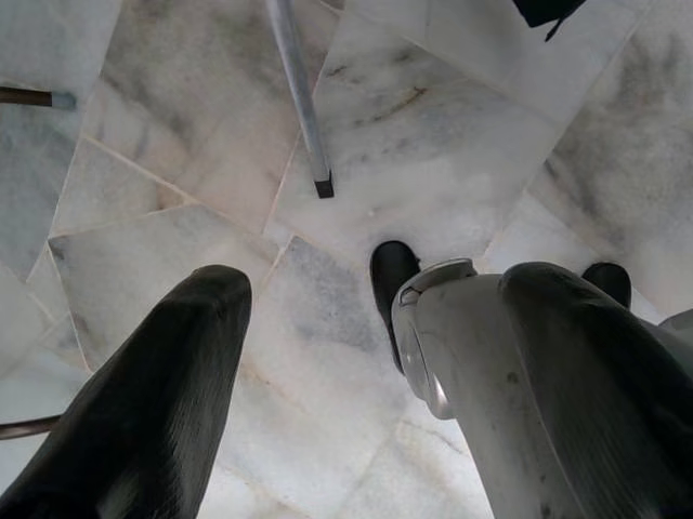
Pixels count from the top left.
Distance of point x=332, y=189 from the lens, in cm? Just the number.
61.2
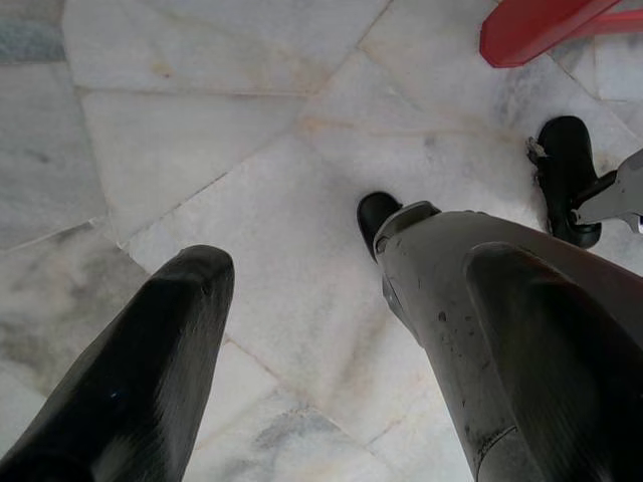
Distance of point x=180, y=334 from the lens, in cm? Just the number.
6.5
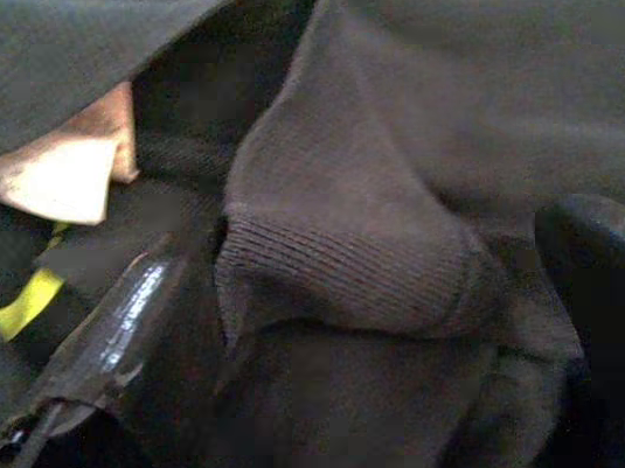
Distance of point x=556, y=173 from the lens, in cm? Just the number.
11.5
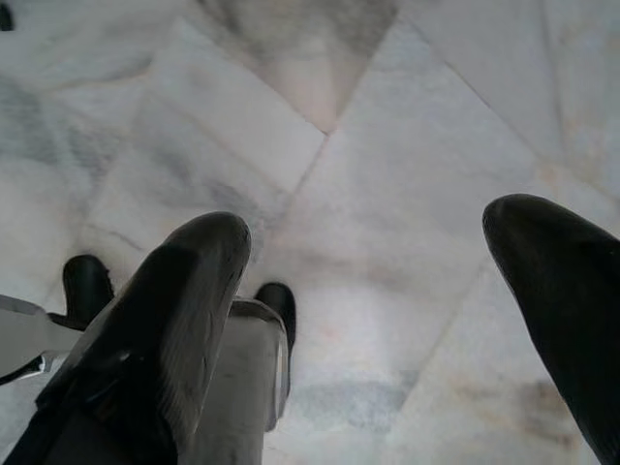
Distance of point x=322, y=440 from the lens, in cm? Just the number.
63.9
